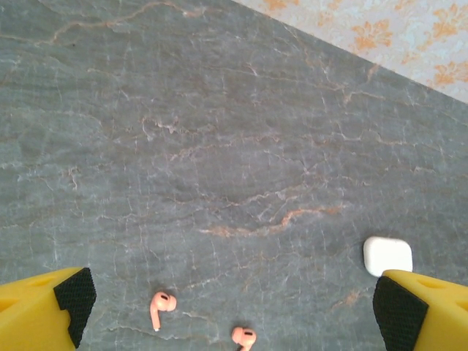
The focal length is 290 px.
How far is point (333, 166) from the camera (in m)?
0.362
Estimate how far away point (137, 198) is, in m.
0.288
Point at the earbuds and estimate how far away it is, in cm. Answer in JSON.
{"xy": [161, 305], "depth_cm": 25.6}
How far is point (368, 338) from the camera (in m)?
0.311
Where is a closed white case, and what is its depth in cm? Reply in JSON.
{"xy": [387, 255], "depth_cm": 32.4}
